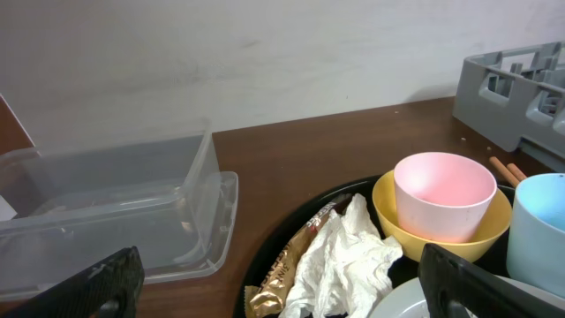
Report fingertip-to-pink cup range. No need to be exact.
about 23cm
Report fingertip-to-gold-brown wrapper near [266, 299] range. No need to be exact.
about 16cm
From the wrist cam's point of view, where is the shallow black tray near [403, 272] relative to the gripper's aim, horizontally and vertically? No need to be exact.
right: 11cm, down: 14cm
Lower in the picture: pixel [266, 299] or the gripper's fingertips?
pixel [266, 299]
